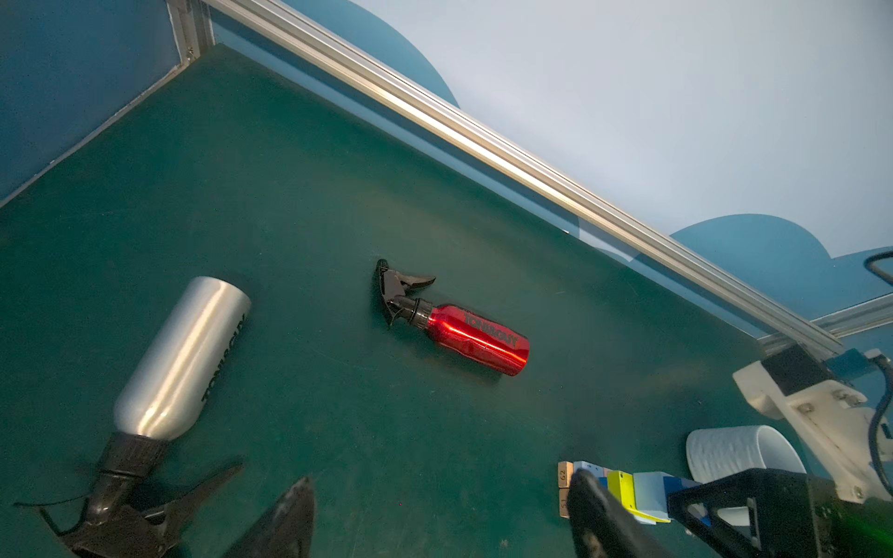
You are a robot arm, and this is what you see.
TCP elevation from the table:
0.208 m.
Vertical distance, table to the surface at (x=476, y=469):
0.000 m.
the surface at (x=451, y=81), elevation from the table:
0.101 m.
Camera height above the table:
0.306 m.
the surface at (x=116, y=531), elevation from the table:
0.025 m.
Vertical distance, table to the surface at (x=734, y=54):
0.270 m.
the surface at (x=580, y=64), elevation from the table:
0.191 m.
